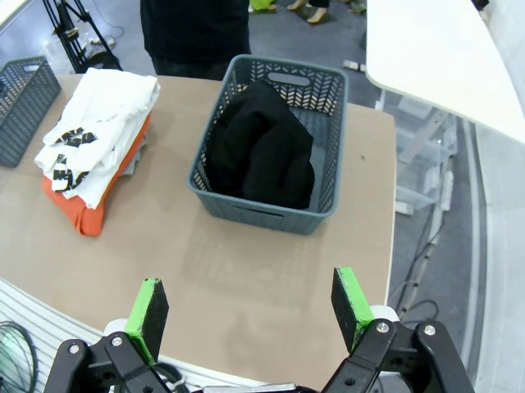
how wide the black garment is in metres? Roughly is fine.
0.16 meters
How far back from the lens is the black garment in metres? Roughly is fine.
0.42 meters
